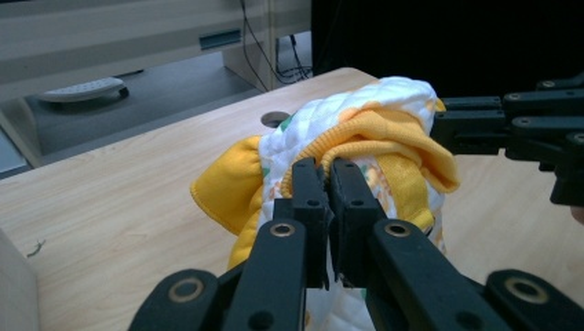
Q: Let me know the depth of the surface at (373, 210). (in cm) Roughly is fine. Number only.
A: 7
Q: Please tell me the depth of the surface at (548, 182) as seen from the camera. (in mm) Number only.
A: 364
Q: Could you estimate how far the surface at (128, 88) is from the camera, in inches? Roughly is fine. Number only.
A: 67
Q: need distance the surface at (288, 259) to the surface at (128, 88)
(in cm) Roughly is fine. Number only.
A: 196
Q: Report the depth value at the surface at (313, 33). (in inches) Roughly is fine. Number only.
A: 55
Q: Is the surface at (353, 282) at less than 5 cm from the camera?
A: no
